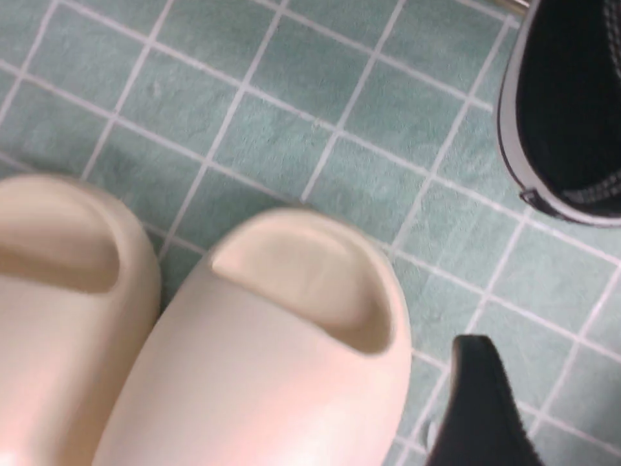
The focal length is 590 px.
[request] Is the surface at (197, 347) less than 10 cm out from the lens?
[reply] nope
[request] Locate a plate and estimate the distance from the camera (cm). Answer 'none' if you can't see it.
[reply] none
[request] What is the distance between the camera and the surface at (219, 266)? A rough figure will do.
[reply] 25 cm
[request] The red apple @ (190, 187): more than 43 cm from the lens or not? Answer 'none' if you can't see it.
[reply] none
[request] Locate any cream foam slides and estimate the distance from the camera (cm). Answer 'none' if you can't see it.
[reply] (246, 388), 22 cm
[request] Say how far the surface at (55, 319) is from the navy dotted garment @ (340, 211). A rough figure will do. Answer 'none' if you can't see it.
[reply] none
